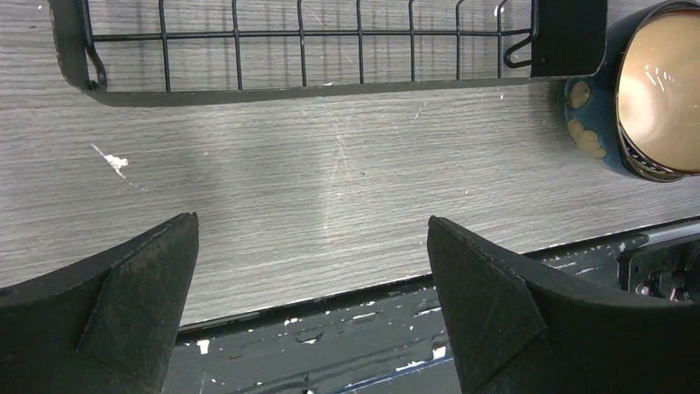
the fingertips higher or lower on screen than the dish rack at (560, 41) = lower
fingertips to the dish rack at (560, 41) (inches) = 8.8
